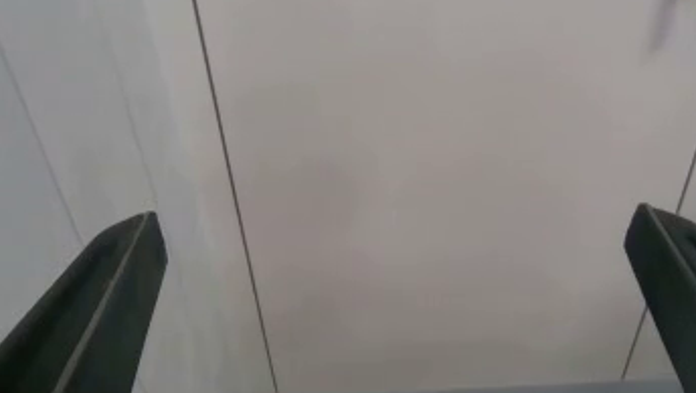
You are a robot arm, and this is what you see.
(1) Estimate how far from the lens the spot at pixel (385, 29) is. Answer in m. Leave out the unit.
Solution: 0.482
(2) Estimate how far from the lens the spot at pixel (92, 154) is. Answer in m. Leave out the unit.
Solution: 0.349
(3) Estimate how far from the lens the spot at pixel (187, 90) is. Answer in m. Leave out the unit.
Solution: 0.510
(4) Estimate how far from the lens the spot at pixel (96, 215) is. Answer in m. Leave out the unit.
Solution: 0.348
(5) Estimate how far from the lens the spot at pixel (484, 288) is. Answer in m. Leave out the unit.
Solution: 0.640
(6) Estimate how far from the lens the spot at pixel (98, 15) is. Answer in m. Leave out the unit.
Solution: 0.377
